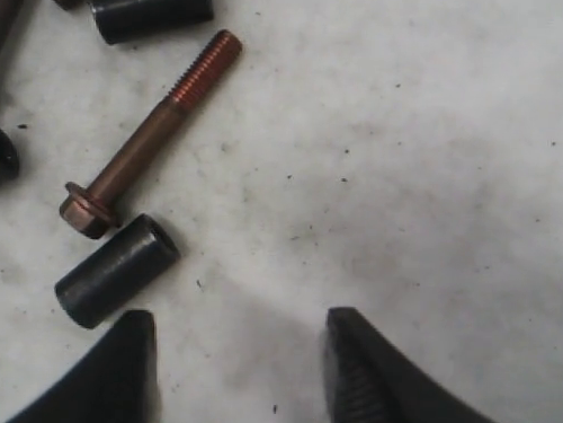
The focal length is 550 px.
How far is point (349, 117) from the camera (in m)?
0.17
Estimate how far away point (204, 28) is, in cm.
17.5
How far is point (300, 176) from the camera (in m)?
0.17
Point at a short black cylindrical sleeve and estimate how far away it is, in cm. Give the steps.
Pixel: (117, 271)
Opposite edges: (66, 312), (165, 232)
Apparent size = sqrt((165 - 66)^2 + (312 - 232)^2) = 127 px
Physical size ≈ 3.7 cm
Depth = focal length * physical size / apparent size = 550 * 3.7 / 127 = 16.0 cm
